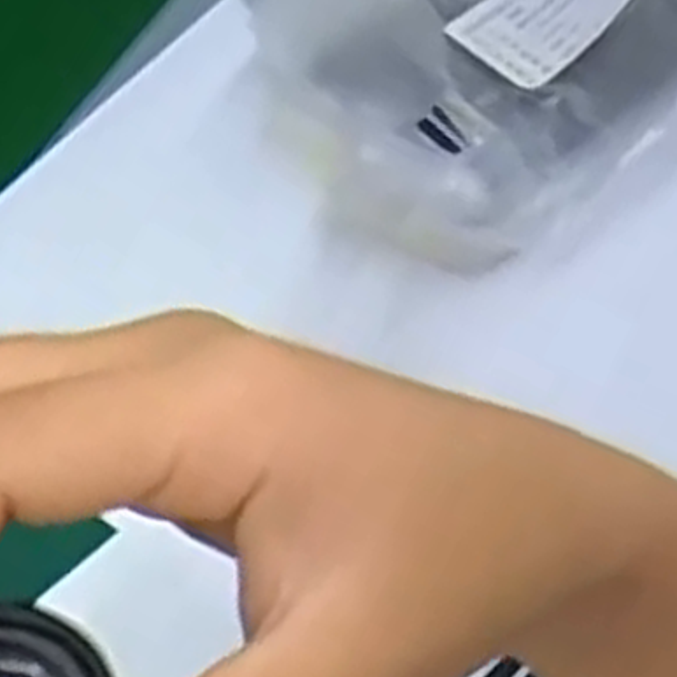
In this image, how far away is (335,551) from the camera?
0.624 feet

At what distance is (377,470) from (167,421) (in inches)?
1.33

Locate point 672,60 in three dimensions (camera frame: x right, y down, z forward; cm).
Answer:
(12.5, -10.4, 50.7)

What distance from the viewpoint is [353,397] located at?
0.207m

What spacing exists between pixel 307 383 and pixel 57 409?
1.45 inches

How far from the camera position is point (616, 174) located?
1.645 feet

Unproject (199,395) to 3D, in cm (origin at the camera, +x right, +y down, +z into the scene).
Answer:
(-1.9, 0.8, 18.6)

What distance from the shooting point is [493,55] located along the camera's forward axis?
0.538 meters

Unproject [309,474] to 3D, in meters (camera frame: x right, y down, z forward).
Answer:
(-0.004, 0.019, 0.190)

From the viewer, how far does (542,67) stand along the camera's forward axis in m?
0.530

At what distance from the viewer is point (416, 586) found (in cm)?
19.7

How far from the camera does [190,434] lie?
18.3 centimetres

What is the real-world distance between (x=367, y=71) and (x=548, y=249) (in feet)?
0.314

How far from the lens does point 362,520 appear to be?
0.194 metres

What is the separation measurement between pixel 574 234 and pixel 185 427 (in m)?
0.352

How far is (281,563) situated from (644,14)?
38.7cm

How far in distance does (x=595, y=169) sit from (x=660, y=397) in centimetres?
14.2

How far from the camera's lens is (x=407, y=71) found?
495mm
